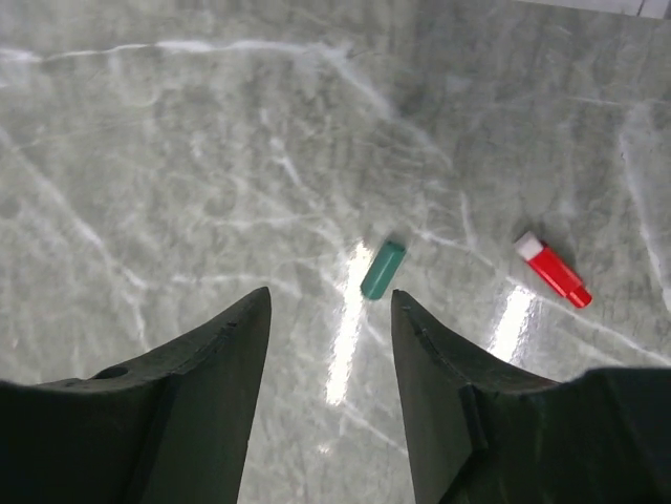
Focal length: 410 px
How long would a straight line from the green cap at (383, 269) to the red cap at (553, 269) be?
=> 7.8 centimeters
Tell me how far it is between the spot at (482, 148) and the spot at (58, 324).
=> 30.6 centimeters
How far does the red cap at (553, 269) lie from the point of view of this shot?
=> 18.2 centimeters
